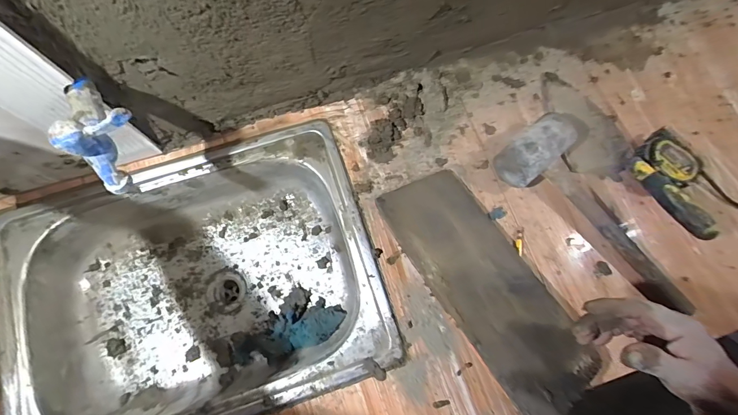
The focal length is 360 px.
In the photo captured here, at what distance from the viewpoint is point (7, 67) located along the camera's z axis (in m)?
0.356

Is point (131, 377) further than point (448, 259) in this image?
Yes

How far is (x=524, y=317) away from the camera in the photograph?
46.4 centimetres

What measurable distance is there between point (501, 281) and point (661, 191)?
0.244 meters

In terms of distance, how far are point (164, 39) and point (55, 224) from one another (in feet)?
1.205

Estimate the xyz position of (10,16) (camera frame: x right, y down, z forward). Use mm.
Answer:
(-324, -173, 326)

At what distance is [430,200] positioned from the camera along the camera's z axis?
1.705ft

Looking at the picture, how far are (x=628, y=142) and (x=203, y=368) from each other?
0.805 meters

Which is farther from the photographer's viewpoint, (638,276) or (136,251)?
(136,251)

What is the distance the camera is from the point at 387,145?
0.577 metres

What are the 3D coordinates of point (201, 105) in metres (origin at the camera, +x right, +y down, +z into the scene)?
(-0.247, -0.151, 0.532)

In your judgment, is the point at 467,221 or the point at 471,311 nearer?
the point at 471,311

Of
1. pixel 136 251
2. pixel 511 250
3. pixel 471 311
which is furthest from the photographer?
pixel 136 251

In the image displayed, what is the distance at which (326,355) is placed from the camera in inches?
20.39

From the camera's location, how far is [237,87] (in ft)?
1.707

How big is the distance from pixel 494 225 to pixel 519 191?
0.082 meters

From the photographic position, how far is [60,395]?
53.0 centimetres

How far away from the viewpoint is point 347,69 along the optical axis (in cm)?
55.6

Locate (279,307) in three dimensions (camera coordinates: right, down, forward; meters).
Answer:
(-0.159, 0.178, 0.645)

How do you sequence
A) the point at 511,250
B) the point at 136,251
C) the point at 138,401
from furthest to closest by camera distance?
the point at 136,251
the point at 138,401
the point at 511,250

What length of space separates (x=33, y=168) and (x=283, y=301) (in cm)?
41.7

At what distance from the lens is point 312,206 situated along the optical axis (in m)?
0.676

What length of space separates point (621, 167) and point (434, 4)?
1.205 feet
